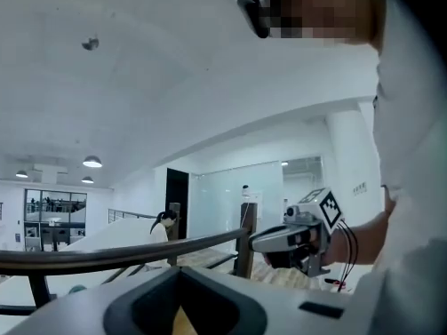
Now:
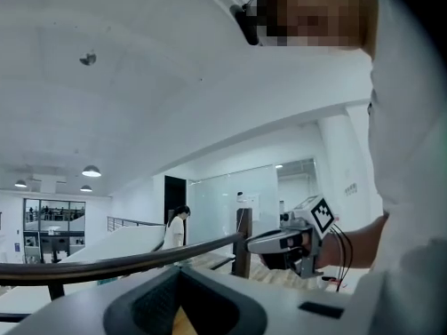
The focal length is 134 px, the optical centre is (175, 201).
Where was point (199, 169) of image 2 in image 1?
[202, 162]
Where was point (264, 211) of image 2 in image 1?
[267, 209]
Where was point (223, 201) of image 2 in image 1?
[226, 197]
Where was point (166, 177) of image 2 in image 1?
[169, 169]
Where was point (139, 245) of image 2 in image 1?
[140, 237]
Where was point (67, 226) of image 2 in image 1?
[67, 217]
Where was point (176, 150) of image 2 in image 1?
[179, 141]
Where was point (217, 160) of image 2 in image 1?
[221, 154]
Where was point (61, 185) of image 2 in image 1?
[63, 176]
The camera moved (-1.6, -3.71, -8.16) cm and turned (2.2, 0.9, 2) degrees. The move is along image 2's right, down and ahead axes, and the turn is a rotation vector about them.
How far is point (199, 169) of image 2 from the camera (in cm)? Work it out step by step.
Same point in image 1: (202, 162)
Lens distortion: small
Corrected for the turn = (202, 162) rotated by (-2.2, -0.9, -2) degrees = (198, 167)
Disparity in y = 167 - 169 = -2 px, too small to triangulate
Depth by eye ≈ 445.6 cm
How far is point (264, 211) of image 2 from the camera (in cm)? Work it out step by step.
Same point in image 1: (267, 209)
Lens distortion: too large to triangulate
Depth by eye ≈ 290.4 cm
